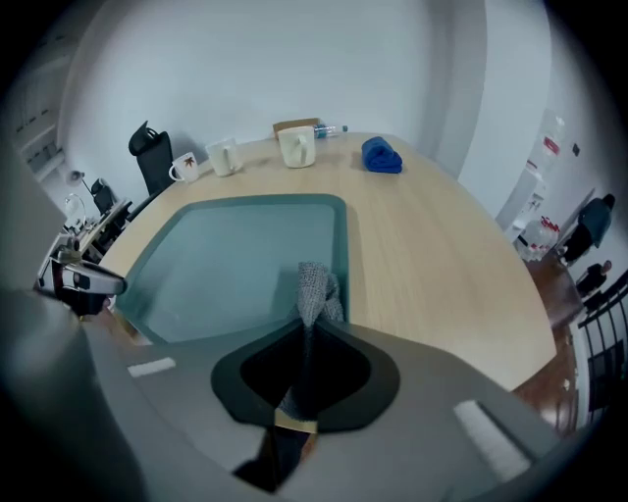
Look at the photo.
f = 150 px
If I drew a straight line from the surface at (444, 192) to the grey cloth seen at (316, 289), how long would it be?
(a) 33.3 cm (b) 71.2 cm
(a)
Camera distance of the surface at (322, 283)?
(a) 7.1 cm (b) 11.5 cm
(b)
please estimate depth for the grey cloth seen at (316, 289)
(a) 2.1 cm (b) 11.2 cm (c) 6.4 cm (d) 3.7 cm
(b)
What's the camera depth reading for the surface at (373, 237)?
(a) 17.4 cm (b) 8.7 cm
(a)
